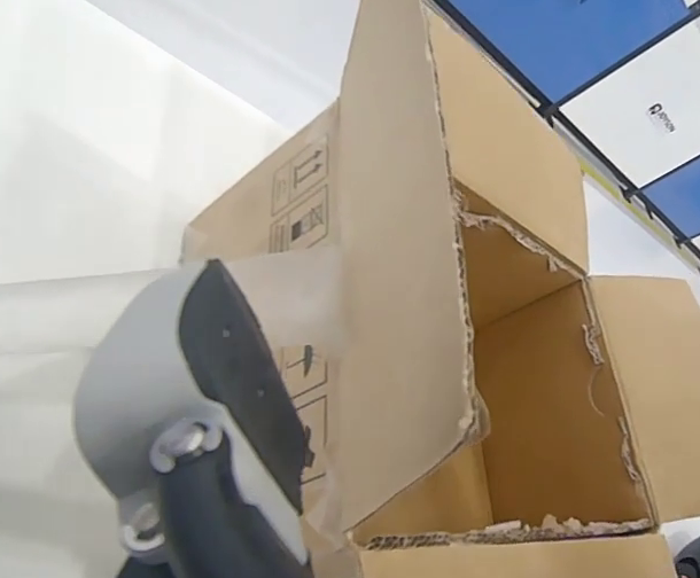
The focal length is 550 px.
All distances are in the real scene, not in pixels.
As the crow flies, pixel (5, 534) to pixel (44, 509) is 1.8 cm.
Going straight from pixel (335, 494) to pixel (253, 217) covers 18.5 cm.
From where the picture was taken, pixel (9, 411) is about 31.3 cm away.
